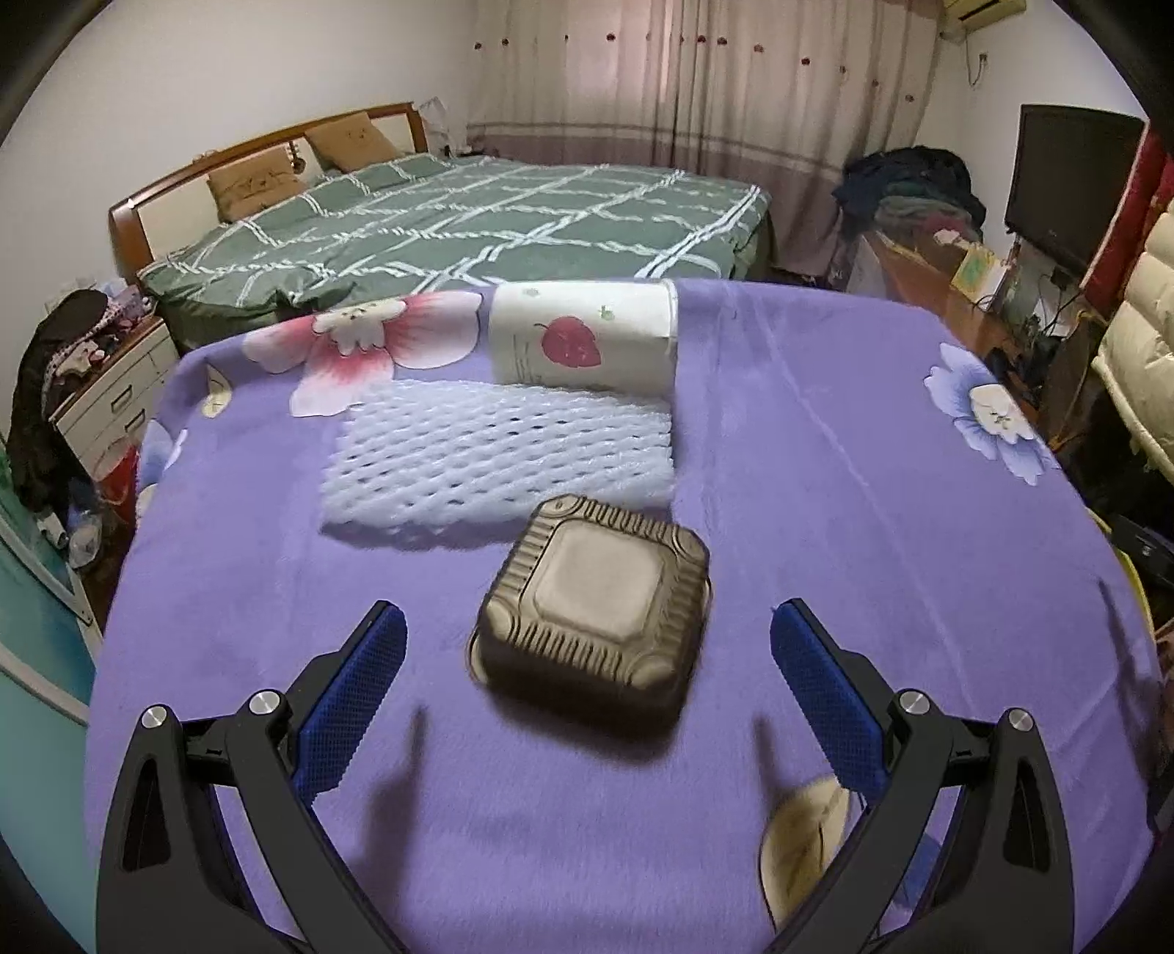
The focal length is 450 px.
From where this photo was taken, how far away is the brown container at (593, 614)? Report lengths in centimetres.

Estimated at 11.8cm.

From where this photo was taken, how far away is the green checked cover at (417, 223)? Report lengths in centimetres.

Estimated at 109.3cm.

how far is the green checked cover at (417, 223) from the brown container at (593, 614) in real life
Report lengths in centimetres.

134.6cm or so.

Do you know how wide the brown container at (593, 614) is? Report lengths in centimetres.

Looks like 6.0cm.

